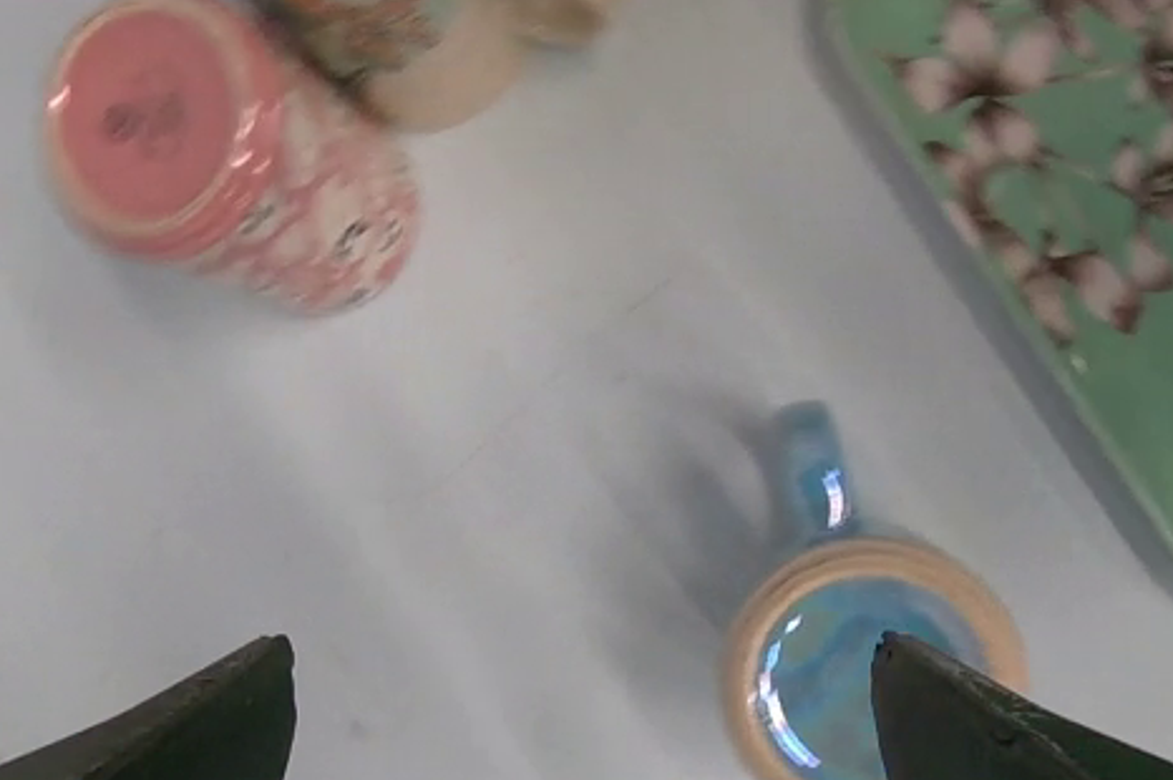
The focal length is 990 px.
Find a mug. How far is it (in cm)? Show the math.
Pixel: (796, 675)
Opposite edges: (728, 719), (922, 544)
Size in the image = sqrt((922 - 728)^2 + (719 - 544)^2) = 261 px
True size ≈ 7.2 cm
Distance from the camera = focal length * true size / size in the image = 990 * 7.2 / 261 = 27.3 cm
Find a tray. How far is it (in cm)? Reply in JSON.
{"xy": [1144, 114], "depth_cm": 34.4}
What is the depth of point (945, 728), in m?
0.118
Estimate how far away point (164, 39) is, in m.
0.299
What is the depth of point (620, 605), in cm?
39.9
